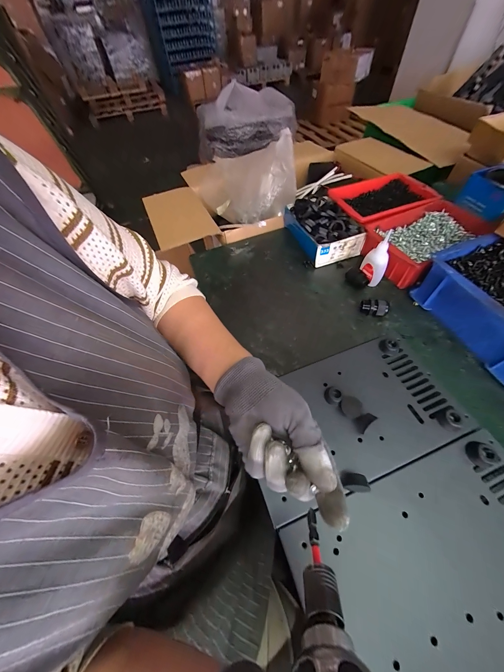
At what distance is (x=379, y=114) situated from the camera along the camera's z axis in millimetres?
864

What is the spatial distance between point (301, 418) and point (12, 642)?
204 mm

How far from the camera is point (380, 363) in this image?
0.329m

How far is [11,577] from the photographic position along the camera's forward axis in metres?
0.128

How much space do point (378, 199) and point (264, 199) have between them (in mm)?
261

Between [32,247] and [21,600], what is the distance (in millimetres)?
199

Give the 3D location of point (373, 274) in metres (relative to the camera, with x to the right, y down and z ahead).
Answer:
(0.214, -0.109, 0.409)

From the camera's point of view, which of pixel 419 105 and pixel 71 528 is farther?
pixel 419 105

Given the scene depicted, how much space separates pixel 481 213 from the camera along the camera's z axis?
0.426m

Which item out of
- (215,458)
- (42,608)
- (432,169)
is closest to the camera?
(42,608)

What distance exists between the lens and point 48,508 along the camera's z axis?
0.138m

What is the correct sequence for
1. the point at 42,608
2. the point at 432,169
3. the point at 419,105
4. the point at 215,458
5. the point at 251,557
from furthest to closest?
the point at 419,105 → the point at 432,169 → the point at 251,557 → the point at 215,458 → the point at 42,608

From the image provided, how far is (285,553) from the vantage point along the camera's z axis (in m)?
0.225

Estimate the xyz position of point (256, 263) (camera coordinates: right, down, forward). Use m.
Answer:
(0.010, -0.150, 0.480)

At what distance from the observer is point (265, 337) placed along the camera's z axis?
1.264 ft

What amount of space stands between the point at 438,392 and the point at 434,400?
12 millimetres

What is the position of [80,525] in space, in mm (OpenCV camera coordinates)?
(-116, 128, 158)

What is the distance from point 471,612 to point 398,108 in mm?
1265

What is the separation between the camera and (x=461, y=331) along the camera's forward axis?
349mm

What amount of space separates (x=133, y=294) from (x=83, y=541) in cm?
20.4

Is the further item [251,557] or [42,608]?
[251,557]

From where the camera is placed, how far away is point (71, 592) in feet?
0.481

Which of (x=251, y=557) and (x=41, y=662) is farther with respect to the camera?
(x=251, y=557)
